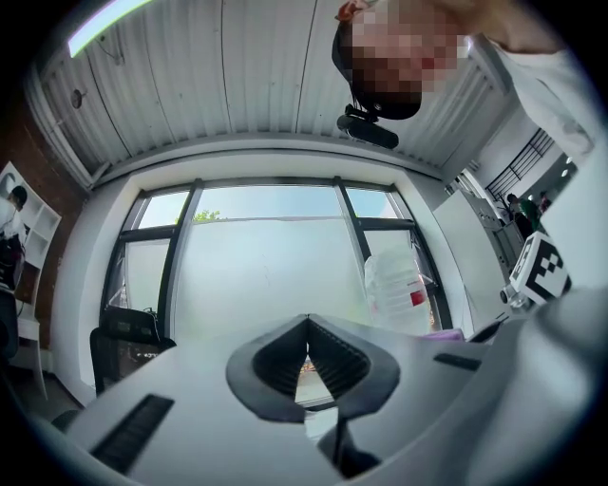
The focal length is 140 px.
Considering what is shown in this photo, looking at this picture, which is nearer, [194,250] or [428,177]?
[194,250]

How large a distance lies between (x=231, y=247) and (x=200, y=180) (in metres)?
0.99

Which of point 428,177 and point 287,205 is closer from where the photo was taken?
point 287,205

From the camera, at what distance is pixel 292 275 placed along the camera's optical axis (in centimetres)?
111.1

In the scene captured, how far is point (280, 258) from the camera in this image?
3.812 ft

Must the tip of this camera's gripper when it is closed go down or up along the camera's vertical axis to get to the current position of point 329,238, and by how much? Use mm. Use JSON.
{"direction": "up", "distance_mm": 103}

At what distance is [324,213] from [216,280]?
3.828 feet

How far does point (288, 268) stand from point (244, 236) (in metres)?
0.48

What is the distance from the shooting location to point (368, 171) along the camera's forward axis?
155.8 cm

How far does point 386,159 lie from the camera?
1507 mm

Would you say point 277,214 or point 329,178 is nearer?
point 277,214

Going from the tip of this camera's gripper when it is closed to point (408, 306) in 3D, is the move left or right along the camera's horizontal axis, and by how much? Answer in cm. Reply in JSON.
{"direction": "right", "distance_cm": 40.2}

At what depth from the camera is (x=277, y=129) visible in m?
1.30

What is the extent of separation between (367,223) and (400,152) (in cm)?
131.5

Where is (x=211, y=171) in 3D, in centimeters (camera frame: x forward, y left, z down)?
(132.3, 101.8, -80.7)

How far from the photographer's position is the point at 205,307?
90.9 cm

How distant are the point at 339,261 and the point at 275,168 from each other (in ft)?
3.89

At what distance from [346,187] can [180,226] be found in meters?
1.84

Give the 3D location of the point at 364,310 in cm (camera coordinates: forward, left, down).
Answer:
(105.0, -49.2, 54.4)

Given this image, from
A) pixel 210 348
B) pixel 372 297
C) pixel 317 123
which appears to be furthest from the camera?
pixel 317 123

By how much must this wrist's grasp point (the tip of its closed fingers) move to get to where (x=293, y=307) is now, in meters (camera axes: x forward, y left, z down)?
(0.897, 0.086, 0.414)

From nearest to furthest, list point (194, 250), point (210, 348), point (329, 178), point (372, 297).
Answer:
point (372, 297) < point (210, 348) < point (194, 250) < point (329, 178)

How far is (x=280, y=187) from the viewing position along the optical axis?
1528 millimetres

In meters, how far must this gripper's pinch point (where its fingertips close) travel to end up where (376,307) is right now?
0.58

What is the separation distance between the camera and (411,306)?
0.46m

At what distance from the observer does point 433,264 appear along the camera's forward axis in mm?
1208

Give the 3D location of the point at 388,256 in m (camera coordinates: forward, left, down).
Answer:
(0.553, -0.356, 0.054)
